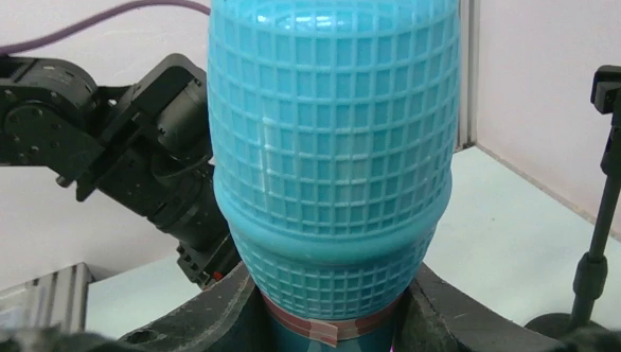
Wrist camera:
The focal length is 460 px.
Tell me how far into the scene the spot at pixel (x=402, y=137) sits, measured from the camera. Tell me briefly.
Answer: The z-distance from the camera to the spot at pixel (x=402, y=137) is 2.6 inches.
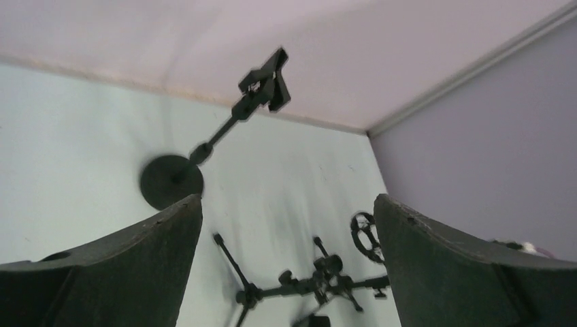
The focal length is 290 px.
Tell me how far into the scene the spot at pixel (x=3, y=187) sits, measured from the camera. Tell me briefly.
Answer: The z-distance from the camera to the spot at pixel (x=3, y=187) is 15.0 inches.
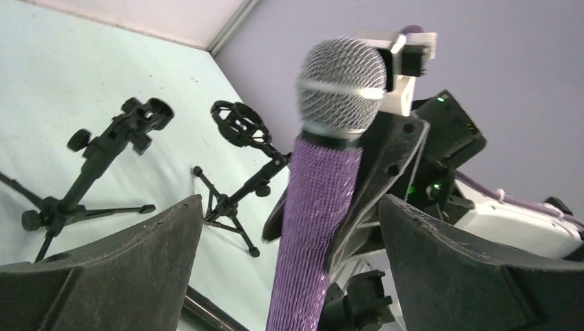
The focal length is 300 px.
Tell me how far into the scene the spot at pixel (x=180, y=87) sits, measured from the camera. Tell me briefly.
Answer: The z-distance from the camera to the spot at pixel (x=180, y=87) is 26.7 inches.
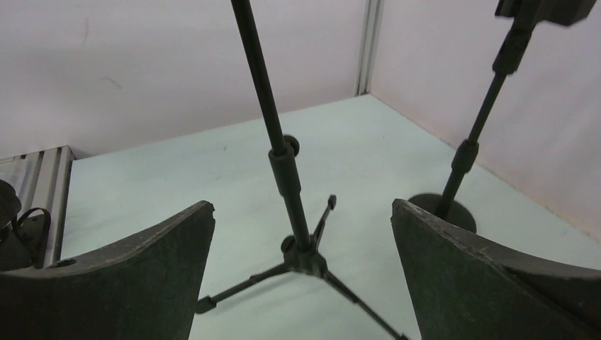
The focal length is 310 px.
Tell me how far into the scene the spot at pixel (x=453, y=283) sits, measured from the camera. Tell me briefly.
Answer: The z-distance from the camera to the spot at pixel (x=453, y=283) is 3.5 inches.
